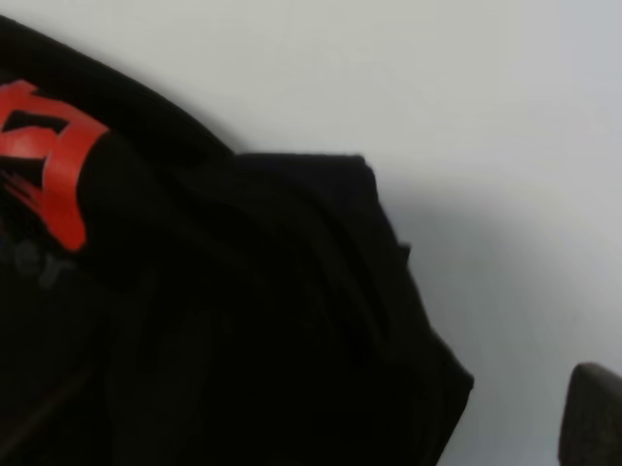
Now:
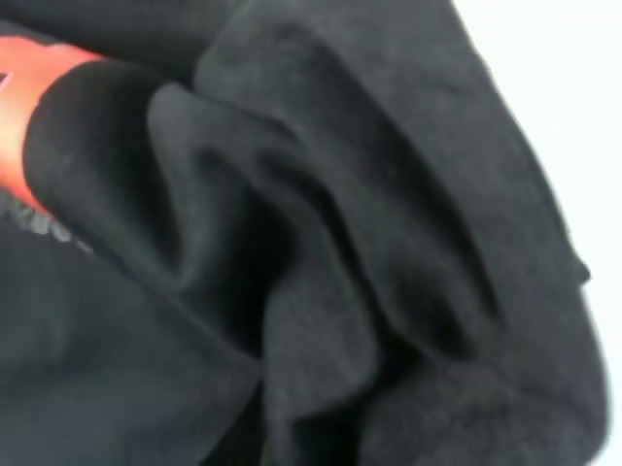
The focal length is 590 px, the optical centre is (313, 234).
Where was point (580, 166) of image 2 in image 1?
out of view
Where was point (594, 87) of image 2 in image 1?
out of view
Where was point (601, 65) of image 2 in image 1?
out of view
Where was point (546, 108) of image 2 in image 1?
out of view
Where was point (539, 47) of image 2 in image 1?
out of view
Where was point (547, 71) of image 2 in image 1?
out of view
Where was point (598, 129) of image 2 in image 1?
out of view
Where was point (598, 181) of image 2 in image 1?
out of view
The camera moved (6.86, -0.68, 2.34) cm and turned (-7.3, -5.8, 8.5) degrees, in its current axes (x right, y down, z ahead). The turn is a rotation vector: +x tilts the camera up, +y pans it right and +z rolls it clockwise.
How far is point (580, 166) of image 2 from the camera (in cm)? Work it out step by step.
Same point in image 1: out of view, so can't triangulate
Estimated depth: about 19.5 cm
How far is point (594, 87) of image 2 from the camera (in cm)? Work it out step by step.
Same point in image 1: out of view, so can't triangulate
Estimated depth: about 18.8 cm
